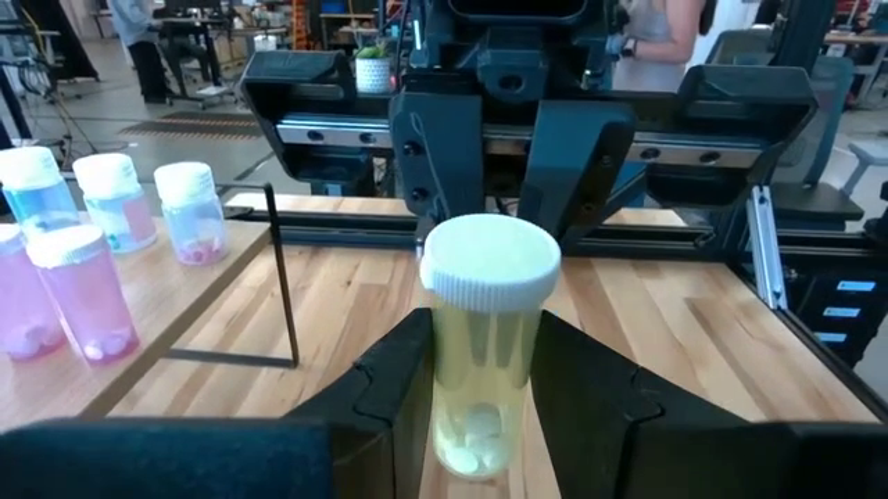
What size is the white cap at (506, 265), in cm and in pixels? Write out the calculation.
Physical size ≈ 2.7 cm
Endpoints: (423, 256), (558, 271)
Apparent size = √((558 - 423)² + (271 - 256)²) = 136 px
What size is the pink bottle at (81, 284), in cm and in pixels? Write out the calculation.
Physical size ≈ 6.4 cm
Endpoints: (60, 230), (112, 359)
Apparent size = √((112 - 60)² + (359 - 230)²) = 139 px
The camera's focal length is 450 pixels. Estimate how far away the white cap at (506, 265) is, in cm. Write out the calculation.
Depth = focal length × physical size / apparent size = 450 × 2.7 / 136 = 8.9 cm
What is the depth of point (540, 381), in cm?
9.3
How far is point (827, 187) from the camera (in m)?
1.959
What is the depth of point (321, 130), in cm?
16.2
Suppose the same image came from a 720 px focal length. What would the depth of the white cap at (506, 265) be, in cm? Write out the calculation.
Depth = focal length × physical size / apparent size = 720 × 2.7 / 136 = 14.3 cm
